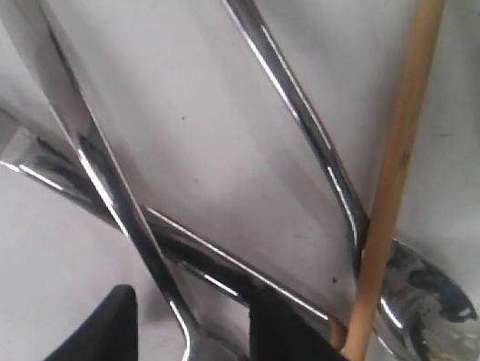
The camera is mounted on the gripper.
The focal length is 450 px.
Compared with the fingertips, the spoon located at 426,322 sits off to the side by 0.06 metres to the right.
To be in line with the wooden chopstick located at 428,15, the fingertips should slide 0.07 metres to the right.
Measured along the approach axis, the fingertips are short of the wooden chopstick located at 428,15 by 0.03 metres.
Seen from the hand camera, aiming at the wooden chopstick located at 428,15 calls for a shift up.
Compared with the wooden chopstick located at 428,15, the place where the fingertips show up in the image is lower.
